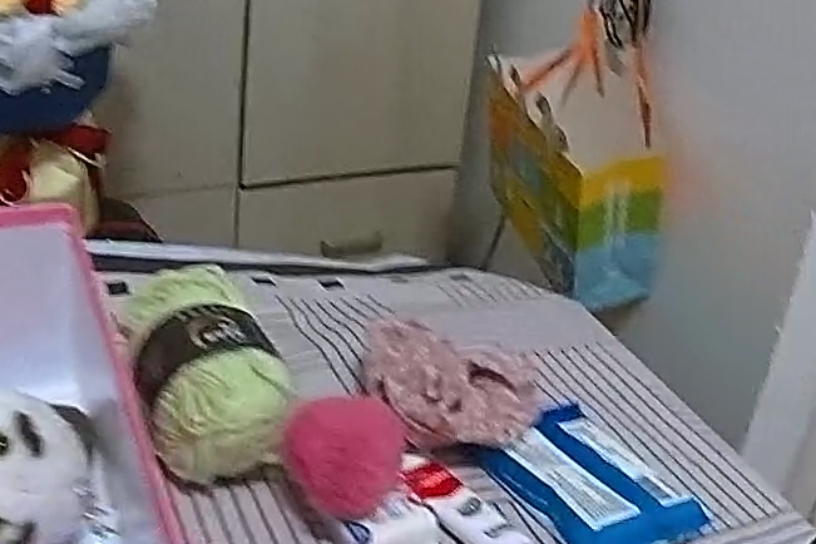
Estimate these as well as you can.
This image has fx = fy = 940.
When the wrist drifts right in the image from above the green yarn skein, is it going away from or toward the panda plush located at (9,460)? away from
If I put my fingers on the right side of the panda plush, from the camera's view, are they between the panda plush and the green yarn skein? yes
